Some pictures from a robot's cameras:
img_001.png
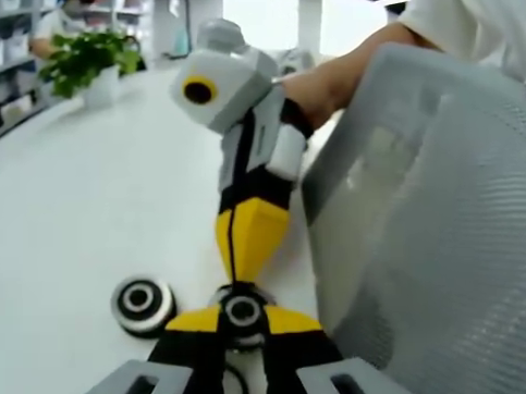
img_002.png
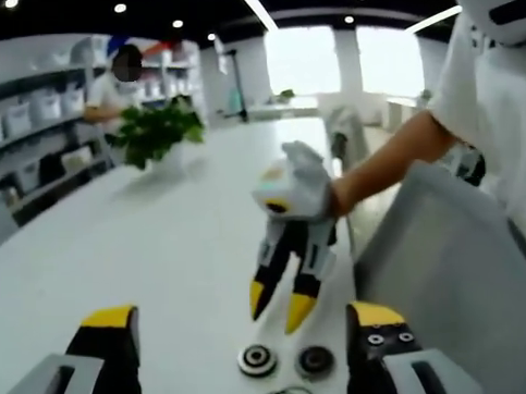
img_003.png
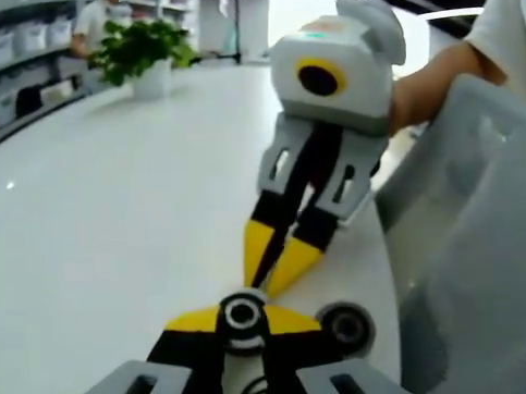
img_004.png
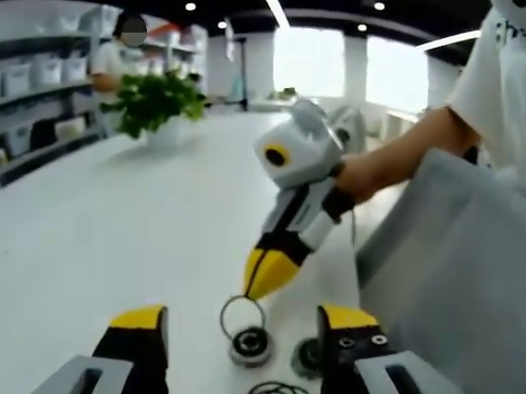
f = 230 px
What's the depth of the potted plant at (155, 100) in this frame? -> Somewhere near 650mm.
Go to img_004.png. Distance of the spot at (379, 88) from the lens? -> I'd estimate 4167mm.
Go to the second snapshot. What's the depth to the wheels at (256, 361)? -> Around 197mm.
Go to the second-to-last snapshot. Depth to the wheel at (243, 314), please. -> The depth is 122mm.
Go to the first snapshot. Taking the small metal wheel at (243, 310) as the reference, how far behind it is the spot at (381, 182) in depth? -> The spot at (381, 182) sits 59mm further back.
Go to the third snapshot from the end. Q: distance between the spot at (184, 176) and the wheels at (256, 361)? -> I get 727mm.
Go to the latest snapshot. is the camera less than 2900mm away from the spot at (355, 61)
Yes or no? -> No
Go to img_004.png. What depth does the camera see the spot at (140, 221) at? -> About 373mm from the camera.
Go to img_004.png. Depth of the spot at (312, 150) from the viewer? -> Looks like 207mm.
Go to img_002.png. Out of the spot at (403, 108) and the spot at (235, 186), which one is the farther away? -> My answer is the spot at (403, 108).
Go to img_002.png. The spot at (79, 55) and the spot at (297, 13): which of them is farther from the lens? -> It would be the spot at (297, 13).
